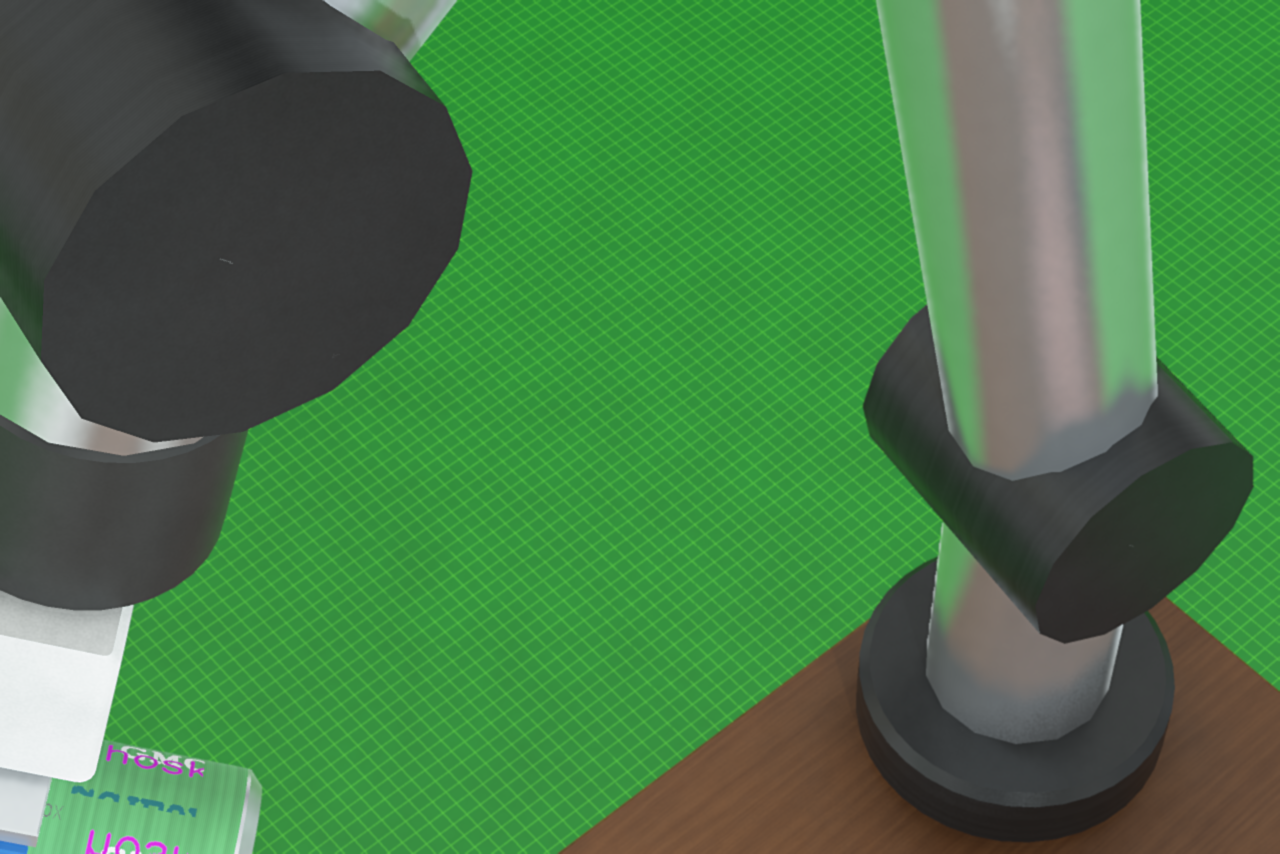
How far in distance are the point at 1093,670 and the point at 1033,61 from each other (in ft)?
1.176

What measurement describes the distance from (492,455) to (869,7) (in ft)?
1.983

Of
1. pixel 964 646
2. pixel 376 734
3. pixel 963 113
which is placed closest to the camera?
pixel 963 113

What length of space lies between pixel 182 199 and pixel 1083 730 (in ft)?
2.032

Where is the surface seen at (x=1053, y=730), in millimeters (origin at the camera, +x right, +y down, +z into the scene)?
(160, 117, 1040)

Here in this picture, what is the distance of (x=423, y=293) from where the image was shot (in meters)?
0.568

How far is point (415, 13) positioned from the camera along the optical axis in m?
0.542

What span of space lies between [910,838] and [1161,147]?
4.522ft

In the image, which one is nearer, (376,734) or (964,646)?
(964,646)

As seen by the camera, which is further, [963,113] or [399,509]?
[399,509]

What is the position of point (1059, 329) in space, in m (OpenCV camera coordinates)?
(0.129, -0.030, 0.831)

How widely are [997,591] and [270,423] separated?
125.8 cm

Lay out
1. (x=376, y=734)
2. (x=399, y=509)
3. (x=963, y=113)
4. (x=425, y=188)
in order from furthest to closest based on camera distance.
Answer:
(x=399, y=509) → (x=376, y=734) → (x=963, y=113) → (x=425, y=188)

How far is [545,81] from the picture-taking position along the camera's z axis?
94.17 inches

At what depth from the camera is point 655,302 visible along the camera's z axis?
7.314ft

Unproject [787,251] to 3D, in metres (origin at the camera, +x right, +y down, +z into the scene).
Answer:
(0.124, -0.147, 2.263)

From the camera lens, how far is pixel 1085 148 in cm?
76.1

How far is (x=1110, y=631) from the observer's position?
3.296 feet

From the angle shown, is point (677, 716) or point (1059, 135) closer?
point (1059, 135)

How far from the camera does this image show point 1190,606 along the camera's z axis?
203.4 centimetres

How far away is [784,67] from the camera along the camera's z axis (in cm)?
239.9

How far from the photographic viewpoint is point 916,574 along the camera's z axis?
1.095 metres
